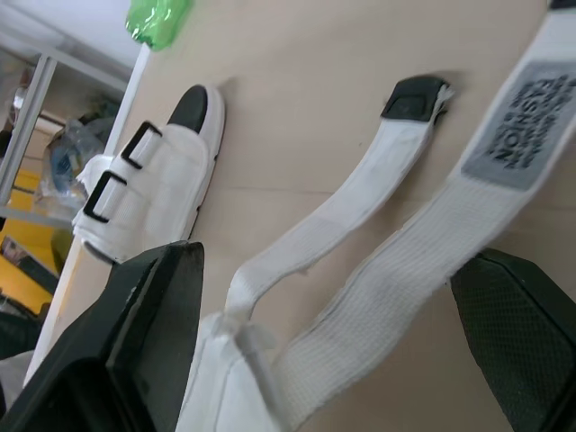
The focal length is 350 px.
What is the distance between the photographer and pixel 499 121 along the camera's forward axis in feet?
0.342

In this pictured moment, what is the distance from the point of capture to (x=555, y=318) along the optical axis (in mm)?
61

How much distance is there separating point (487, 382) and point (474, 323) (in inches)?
0.51

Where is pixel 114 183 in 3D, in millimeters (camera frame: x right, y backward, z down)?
(-130, -258, -25)

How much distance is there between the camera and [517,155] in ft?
0.314

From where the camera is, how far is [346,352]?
87 millimetres

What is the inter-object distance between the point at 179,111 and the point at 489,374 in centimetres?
30.6

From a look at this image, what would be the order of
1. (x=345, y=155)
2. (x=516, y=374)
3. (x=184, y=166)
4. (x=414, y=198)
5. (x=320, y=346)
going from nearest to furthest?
(x=516, y=374) < (x=320, y=346) < (x=414, y=198) < (x=345, y=155) < (x=184, y=166)

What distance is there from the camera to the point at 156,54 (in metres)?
0.587

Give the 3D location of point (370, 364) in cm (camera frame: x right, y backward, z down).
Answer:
(1.9, -8.5, 3.6)

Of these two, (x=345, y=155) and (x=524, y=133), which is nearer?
(x=524, y=133)

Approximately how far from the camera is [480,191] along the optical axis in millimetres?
95

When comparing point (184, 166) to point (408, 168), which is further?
point (184, 166)

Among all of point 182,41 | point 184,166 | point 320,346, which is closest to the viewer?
point 320,346

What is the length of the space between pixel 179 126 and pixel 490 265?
0.252 metres

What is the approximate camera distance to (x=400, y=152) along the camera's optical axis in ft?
0.426

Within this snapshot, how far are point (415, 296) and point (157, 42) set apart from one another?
57.8 centimetres

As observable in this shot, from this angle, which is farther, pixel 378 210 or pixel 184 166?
pixel 184 166

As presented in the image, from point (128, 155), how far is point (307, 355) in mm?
225

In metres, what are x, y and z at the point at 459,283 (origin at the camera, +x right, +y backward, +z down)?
(0.041, -0.085, 0.016)

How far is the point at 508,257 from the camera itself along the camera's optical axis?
77 millimetres

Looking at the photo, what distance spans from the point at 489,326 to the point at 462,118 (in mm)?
73

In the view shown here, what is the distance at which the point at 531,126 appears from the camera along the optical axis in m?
0.096
